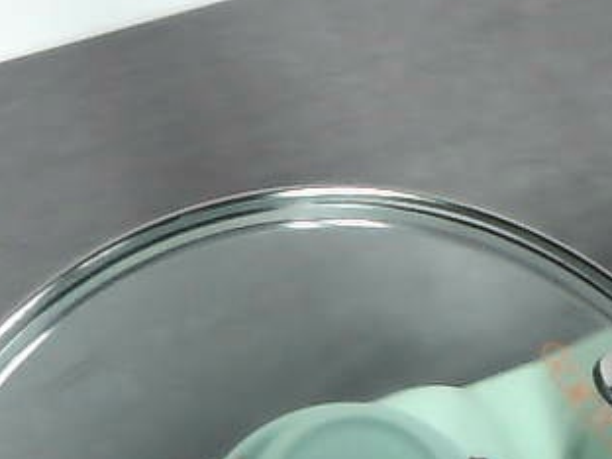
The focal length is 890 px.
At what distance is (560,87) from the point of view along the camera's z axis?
532mm

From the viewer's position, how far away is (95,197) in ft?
1.651

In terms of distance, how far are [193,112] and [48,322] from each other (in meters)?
0.366

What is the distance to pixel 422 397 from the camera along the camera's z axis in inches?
6.87

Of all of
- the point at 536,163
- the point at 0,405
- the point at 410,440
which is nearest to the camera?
the point at 410,440

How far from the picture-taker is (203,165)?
1.675 feet

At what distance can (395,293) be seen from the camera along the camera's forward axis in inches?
7.13

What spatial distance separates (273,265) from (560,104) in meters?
0.385

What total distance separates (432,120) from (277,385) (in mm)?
366

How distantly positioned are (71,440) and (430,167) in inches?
14.15

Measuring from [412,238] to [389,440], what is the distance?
7.9 centimetres

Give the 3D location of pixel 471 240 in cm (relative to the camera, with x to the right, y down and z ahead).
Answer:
(3.4, 0.2, 18.1)

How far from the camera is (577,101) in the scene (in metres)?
0.526

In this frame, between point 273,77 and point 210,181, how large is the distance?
0.271 feet

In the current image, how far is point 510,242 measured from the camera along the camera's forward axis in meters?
0.179

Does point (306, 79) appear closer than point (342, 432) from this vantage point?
No

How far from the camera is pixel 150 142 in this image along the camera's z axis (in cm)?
52.1

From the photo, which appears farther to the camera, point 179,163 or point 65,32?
point 65,32

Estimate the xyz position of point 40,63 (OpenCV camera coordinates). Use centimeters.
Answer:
(-15.9, -9.9, 55.6)

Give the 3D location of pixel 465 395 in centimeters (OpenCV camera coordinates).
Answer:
(3.2, 3.3, 17.4)

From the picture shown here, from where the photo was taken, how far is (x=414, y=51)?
55.0cm

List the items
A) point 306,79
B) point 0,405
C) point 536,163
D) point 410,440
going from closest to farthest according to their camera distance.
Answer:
point 410,440
point 0,405
point 536,163
point 306,79

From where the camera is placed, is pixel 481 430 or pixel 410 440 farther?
pixel 481 430
